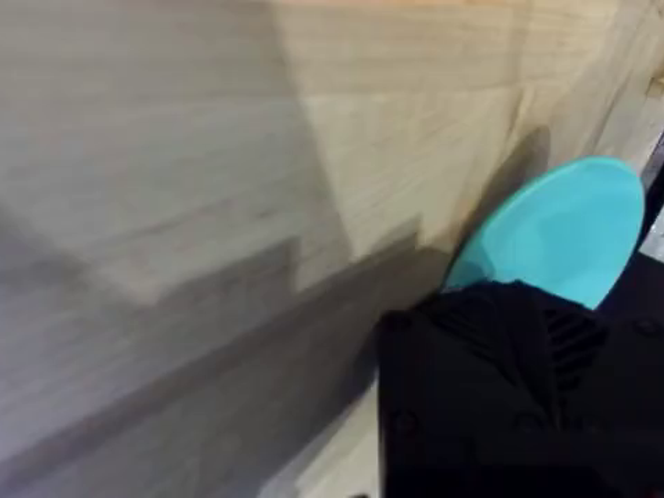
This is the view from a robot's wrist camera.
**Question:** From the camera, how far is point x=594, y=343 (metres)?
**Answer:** 0.135

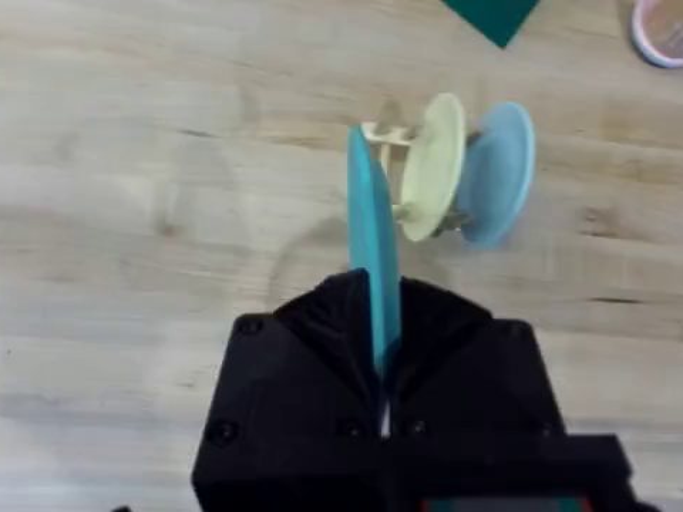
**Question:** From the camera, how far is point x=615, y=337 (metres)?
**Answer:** 0.471

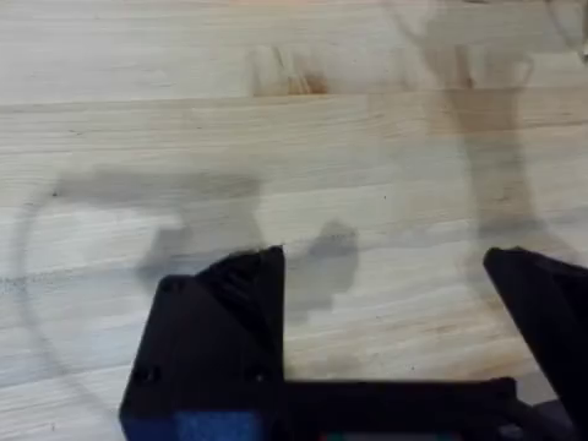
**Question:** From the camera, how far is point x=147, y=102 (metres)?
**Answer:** 0.388

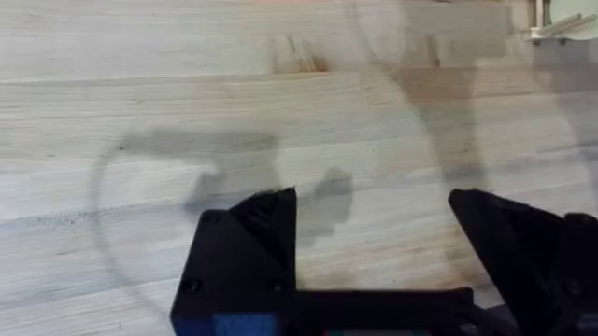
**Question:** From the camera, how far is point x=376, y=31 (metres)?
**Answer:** 0.446

